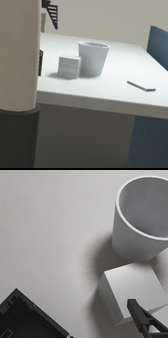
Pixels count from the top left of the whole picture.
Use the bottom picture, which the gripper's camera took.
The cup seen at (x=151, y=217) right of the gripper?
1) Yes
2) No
1
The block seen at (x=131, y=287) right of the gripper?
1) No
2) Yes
2
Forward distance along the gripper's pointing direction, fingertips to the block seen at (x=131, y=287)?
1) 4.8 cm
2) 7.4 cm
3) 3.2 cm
2
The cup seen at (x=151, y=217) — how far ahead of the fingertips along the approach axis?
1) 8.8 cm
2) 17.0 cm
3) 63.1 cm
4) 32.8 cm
2
